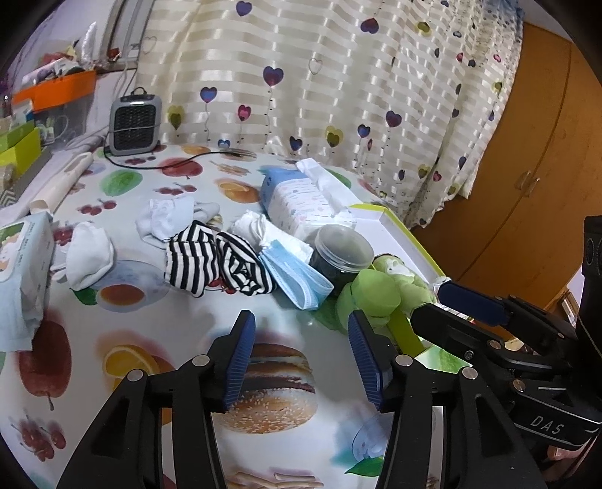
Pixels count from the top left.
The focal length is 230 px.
Which object has the greater depth, the striped cloth @ 215,260 or the point at 411,274?
Answer:
the point at 411,274
What's the distance from my viewpoint to the green plush toy?
Answer:
0.227 meters
Can you see a blue face mask?
Answer:
yep
Figure out whether the tissue pack @ 301,201 or the point at 478,260 is nearer the camera.
Answer:
the tissue pack @ 301,201
